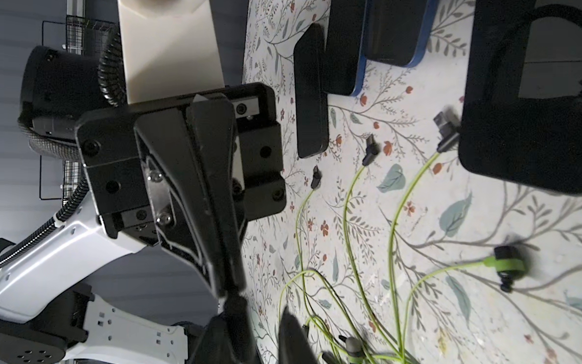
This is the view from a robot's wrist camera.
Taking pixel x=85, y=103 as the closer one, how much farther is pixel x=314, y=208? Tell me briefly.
Roughly 20.9 cm farther from the camera.

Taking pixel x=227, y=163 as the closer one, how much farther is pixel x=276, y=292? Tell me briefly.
Roughly 39.1 cm farther from the camera.

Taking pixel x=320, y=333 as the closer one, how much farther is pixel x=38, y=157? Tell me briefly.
Roughly 28.2 cm farther from the camera.

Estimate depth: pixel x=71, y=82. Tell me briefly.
The depth is 18.8 cm.

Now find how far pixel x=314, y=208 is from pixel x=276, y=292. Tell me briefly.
Roughly 17.6 cm.

